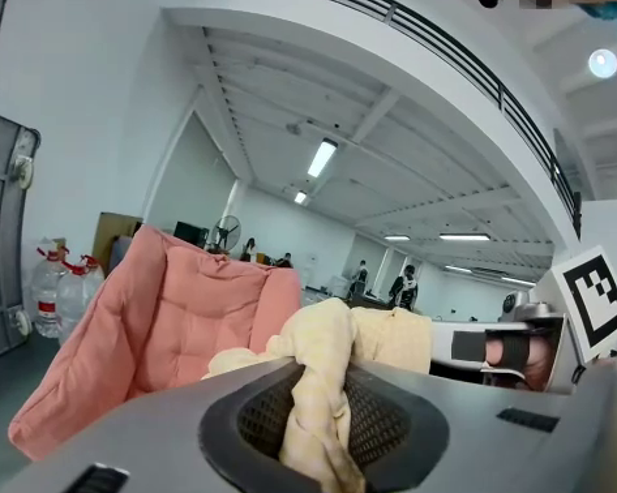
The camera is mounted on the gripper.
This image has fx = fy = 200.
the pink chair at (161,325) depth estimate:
21.6 in
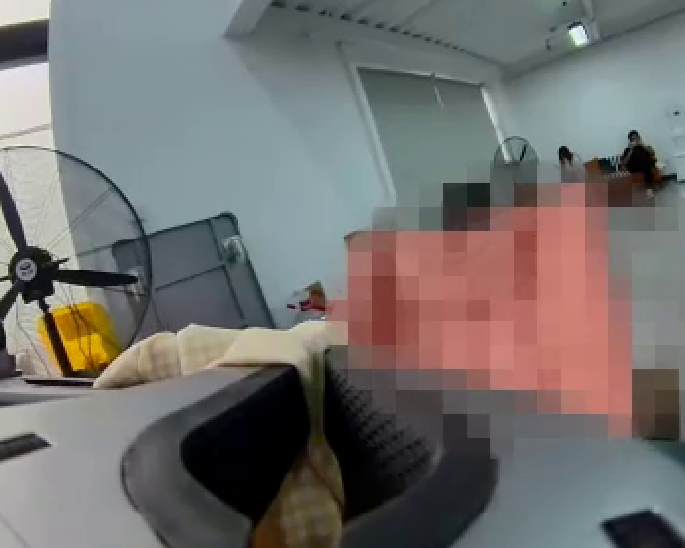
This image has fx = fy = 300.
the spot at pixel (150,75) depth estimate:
53.5 in
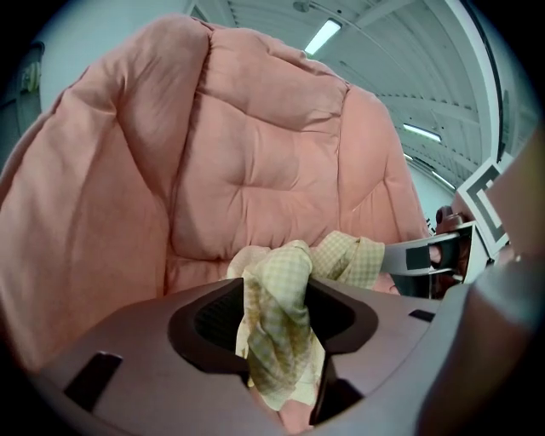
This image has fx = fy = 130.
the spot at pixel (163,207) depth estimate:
6.1 in
